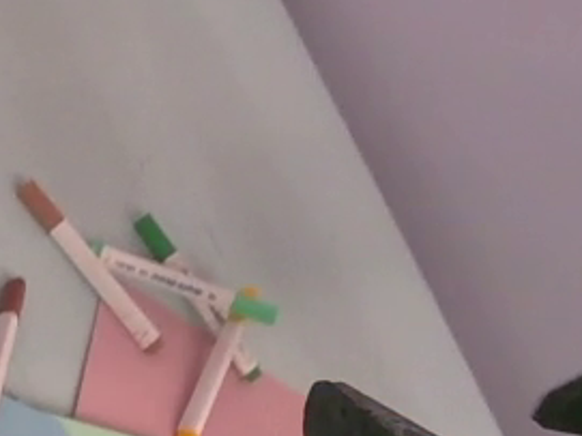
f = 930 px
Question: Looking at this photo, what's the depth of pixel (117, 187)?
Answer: 582 millimeters

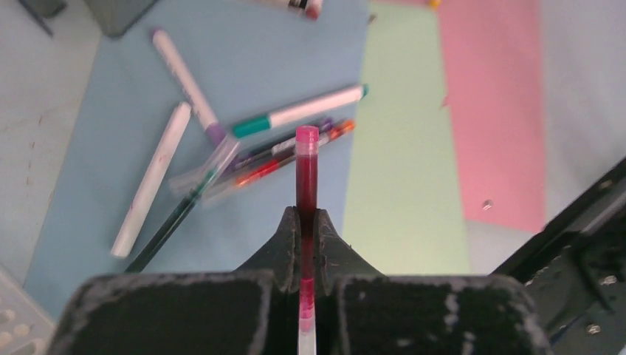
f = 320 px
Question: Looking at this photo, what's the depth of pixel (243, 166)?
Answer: 252 millimeters

